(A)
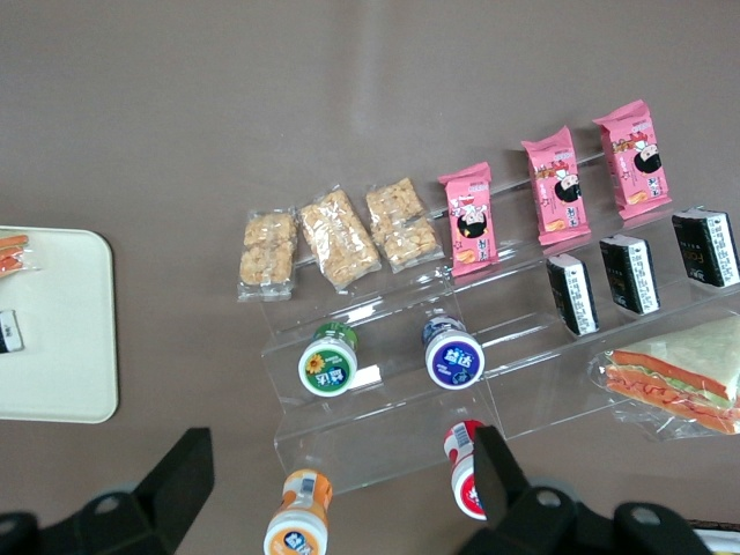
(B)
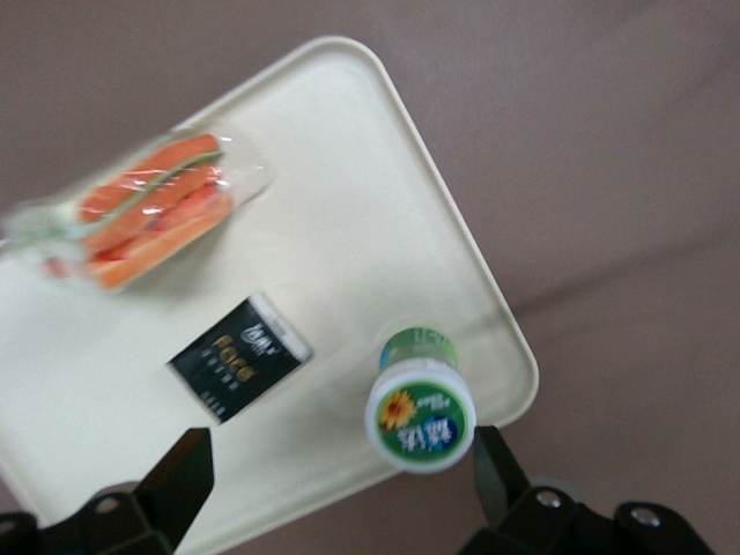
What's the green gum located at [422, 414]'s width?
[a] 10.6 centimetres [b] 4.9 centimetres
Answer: b
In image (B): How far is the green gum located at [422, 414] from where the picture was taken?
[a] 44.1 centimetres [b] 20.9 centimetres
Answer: b
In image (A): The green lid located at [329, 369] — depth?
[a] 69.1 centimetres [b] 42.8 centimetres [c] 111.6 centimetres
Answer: b
